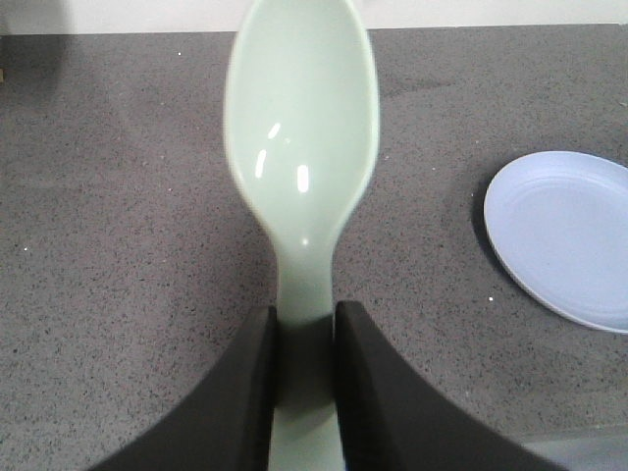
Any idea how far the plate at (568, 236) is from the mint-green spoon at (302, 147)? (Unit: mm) about 481 millimeters
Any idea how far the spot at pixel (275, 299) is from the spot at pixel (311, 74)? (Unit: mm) about 355 millimeters
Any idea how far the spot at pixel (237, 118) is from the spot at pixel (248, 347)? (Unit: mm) about 65 millimeters
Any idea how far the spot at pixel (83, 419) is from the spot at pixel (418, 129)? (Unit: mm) about 478 millimeters
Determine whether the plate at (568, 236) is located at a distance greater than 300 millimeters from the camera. yep
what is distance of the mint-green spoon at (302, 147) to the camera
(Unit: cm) about 13.1 centimeters
